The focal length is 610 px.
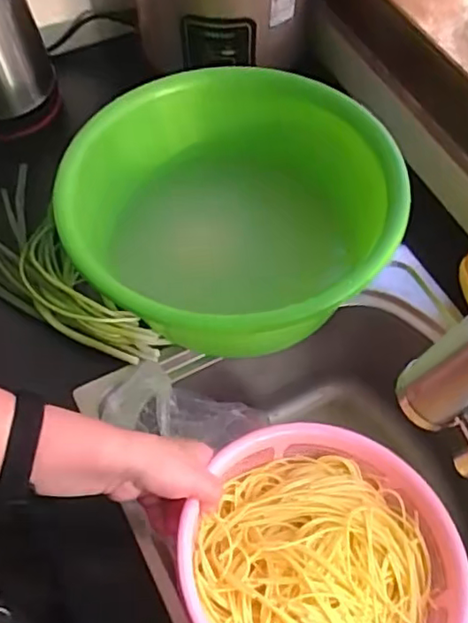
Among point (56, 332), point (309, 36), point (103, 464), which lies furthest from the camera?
point (309, 36)

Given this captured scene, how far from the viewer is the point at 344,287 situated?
20.90 inches

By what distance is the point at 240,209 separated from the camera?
0.76 m

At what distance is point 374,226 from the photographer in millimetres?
730

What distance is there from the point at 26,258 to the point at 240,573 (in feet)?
1.32

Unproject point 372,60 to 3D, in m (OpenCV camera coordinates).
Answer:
(0.170, -0.303, 0.750)

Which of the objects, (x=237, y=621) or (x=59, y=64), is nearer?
(x=237, y=621)

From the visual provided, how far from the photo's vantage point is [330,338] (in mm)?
768

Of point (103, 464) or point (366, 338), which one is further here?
point (366, 338)

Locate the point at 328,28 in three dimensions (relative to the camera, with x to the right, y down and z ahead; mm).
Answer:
(115, -336, 743)

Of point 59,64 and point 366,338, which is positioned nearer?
point 366,338

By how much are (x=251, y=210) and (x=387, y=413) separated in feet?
1.10

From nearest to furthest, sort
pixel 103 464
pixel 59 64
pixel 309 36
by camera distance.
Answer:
pixel 103 464 < pixel 309 36 < pixel 59 64

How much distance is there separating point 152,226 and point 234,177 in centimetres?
11.8

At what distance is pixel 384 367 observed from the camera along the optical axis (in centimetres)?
77.5

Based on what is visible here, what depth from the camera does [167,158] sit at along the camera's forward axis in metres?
0.74

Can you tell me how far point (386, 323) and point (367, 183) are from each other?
6.52 inches

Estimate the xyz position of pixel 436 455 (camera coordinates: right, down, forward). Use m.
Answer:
(0.283, 0.202, 0.816)

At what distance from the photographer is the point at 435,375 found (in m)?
0.43

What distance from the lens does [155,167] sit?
744mm

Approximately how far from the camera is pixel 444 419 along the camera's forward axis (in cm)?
43.9

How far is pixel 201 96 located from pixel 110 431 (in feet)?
1.32

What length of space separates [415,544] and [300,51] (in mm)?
612
